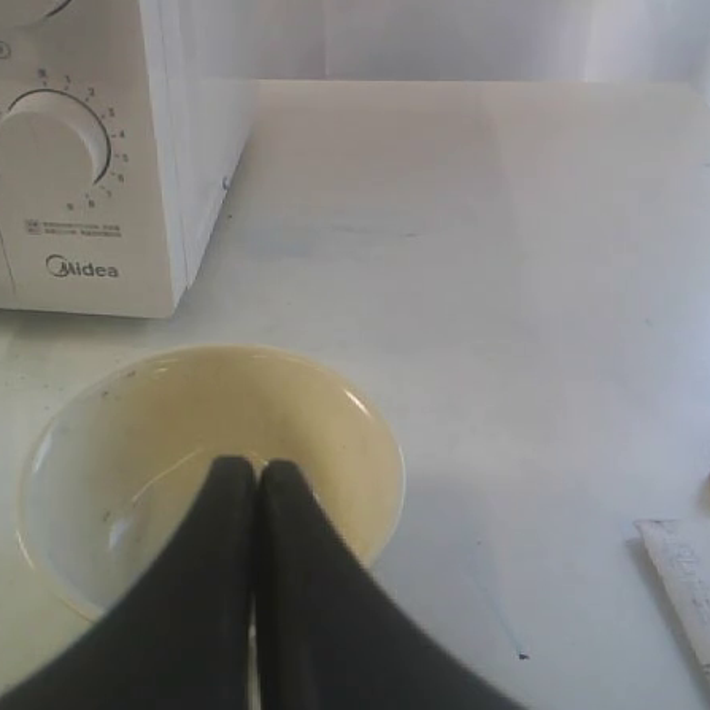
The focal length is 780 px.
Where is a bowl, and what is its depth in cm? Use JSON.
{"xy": [131, 478], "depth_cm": 31.5}
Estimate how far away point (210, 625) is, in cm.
7.3
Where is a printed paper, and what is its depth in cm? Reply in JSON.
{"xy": [709, 590], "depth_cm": 27.1}
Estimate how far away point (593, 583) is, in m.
0.28
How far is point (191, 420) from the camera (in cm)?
32.3
